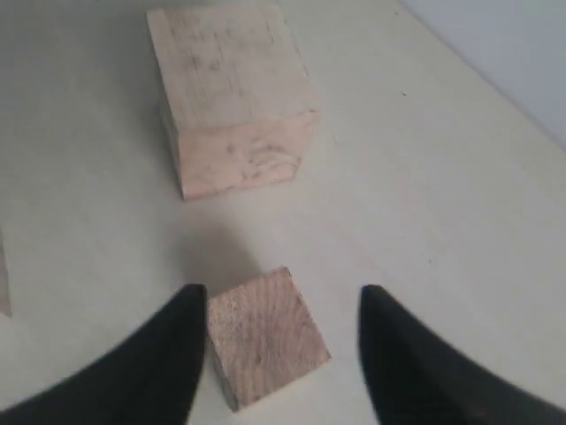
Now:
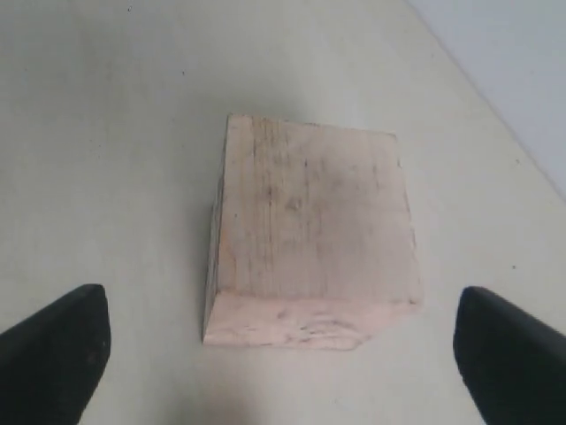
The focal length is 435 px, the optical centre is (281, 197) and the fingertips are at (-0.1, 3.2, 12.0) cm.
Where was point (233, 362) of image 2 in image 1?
[211, 208]
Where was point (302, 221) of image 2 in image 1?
[223, 76]
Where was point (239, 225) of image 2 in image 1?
[178, 87]
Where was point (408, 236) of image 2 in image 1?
[301, 70]
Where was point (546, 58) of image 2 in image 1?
out of view
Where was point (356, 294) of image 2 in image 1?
[273, 114]
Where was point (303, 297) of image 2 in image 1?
[238, 124]
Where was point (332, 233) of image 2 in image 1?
[247, 79]
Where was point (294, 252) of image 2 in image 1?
[223, 98]
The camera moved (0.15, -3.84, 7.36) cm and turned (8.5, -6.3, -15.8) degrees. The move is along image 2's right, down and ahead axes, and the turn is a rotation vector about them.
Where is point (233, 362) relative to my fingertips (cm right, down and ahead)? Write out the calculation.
Match in image 1: (211, 208)
Lens distortion: small
With the camera's turn undone = (211, 208) rotated by (-8.5, 6.3, 15.8) degrees = (249, 259)
Shift in y = 259 - 362 = -103 px
Pixels from centre = 259 - 197 = 62 px
Depth = (focal length × move down - pixels from centre × move ahead) / shift = (435 × (-3.84) - 62 × 7.36) / (-103) = (-1670.4 - 456.32) / (-103) = -2126.72 / (-103) = 20.6 cm
Right of the camera = (x - centre x) × depth / focal length = (233 - 281) × 20.6 / 435 = -2.3 cm
Down from the camera = (y - centre y) × depth / focal length = (362 - 197) × 20.6 / 435 = 7.8 cm
Offset = (right, down, depth) - fingertips = (-2.3, 7.8, 20.6) - (-0.1, 3.2, 12.0) = (-2.2, 4.6, 8.6) cm
If I closed now, would that point be between the fingertips? no
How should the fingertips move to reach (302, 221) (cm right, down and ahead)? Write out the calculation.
Match in image 1: (223, 76)
Lens distortion: small
With the camera's turn undone = (223, 76) rotated by (-8.5, 6.3, 15.8) degrees = (297, 139)
Shift in y = 139 - 221 = -82 px
Pixels from centre = 139 - 197 = -58 px
Depth = (focal length × move down - pixels from centre × move ahead) / shift = (435 × (-3.84) - (-58) × 7.36) / (-82) = (-1670.4 - (-426.88)) / (-82) = -1243.52 / (-82) = 15.2 cm
Right of the camera = (x - centre x) × depth / focal length = (302 - 281) × 15.2 / 435 = 0.7 cm
Down from the camera = (y - centre y) × depth / focal length = (221 - 197) × 15.2 / 435 = 0.8 cm
Offset = (right, down, depth) - fingertips = (0.7, 0.8, 15.2) - (-0.1, 3.2, 12.0) = (0.8, -2.4, 3.2) cm
If I closed now, would that point be between the fingertips? no
